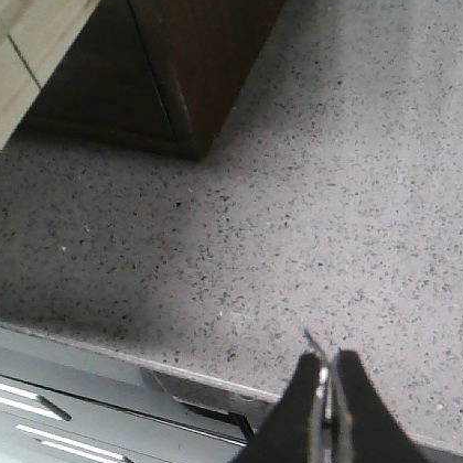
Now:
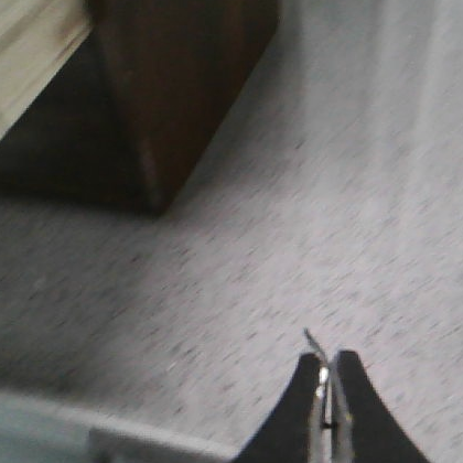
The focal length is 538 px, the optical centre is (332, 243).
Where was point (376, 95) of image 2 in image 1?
[422, 25]
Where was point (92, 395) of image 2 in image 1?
[145, 341]
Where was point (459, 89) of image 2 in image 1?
out of view
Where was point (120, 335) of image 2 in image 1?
[169, 282]
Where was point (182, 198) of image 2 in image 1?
[222, 142]
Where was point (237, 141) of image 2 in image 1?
[276, 79]
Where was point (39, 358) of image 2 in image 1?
[92, 304]
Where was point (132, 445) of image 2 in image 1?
[187, 389]
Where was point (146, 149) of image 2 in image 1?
[186, 92]
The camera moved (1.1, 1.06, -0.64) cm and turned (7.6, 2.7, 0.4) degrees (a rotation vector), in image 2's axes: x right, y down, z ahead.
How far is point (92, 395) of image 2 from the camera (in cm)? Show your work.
Match in image 1: (145, 341)
Lens distortion: small
Without the rotation = (145, 341) rotated by (-7.6, -2.7, -0.4) degrees = (110, 421)
Disparity in y = 421 − 395 = 26 px
Pixels from centre = 421 − 243 = 178 px
Depth = (focal length × move down − pixels from centre × move ahead) ÷ disparity = (538 × 1.06 − 178 × (-0.64)) ÷ 26 = (570.28 − (-113.92)) ÷ 26 = 684.2 ÷ 26 = 26.3 cm
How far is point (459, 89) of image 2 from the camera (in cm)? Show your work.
Match in image 1: out of view, so can't triangulate
Estimated depth ≈ 43.5 cm
